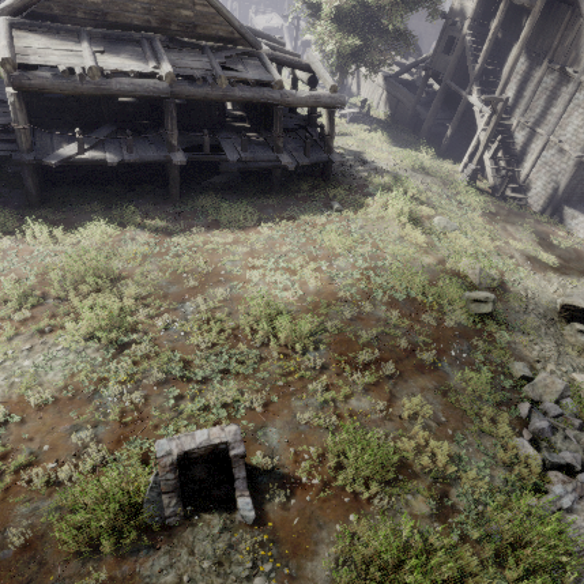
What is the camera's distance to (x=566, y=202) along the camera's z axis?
23.0m

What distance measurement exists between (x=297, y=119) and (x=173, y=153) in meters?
7.90

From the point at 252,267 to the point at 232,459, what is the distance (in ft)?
25.9

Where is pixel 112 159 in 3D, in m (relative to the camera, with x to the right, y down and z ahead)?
(-6.07, -4.45, 15.93)

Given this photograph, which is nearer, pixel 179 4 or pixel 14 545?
pixel 14 545

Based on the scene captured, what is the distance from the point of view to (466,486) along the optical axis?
7716mm

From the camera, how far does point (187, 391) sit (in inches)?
368

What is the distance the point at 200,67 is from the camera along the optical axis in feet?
54.5

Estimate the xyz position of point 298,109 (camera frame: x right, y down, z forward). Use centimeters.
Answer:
(63, -1300, 3250)

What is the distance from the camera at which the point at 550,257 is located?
18.9 metres

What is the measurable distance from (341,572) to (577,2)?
2715 centimetres

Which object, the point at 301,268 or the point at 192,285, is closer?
the point at 192,285

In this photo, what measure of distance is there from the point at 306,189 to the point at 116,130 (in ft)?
24.9

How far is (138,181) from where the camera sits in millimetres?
19345

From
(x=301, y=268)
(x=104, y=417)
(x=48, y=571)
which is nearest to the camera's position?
(x=48, y=571)

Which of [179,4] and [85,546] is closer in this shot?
[85,546]

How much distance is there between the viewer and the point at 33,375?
9.70 m

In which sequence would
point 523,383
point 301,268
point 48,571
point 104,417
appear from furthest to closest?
point 301,268
point 523,383
point 104,417
point 48,571

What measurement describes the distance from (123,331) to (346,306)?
570 centimetres

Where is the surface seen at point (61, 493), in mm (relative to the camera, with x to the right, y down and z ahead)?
(-3746, 3328, 7287)

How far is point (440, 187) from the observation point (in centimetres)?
2209

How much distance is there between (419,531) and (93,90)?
1574 cm

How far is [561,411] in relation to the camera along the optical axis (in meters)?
9.94
